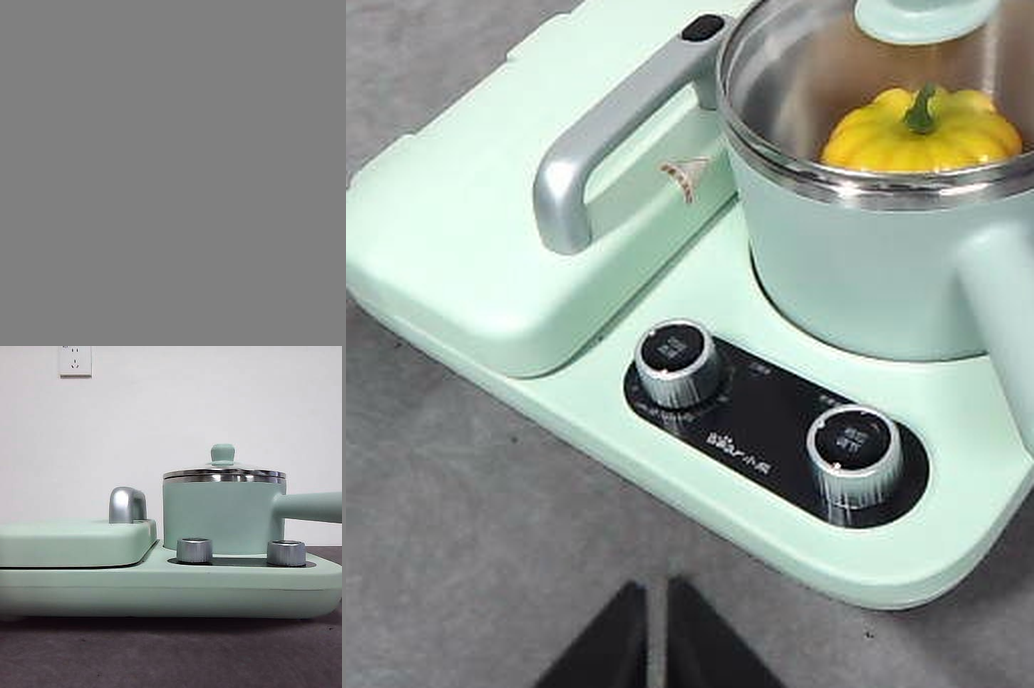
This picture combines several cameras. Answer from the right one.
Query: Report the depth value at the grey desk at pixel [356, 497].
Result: 446 millimetres
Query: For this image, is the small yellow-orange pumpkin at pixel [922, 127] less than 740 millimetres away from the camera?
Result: yes
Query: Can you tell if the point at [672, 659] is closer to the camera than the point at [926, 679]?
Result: yes
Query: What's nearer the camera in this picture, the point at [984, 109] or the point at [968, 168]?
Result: the point at [968, 168]
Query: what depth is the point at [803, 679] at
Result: 346 millimetres
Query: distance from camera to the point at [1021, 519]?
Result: 375 millimetres
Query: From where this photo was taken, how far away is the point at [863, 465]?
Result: 321 millimetres
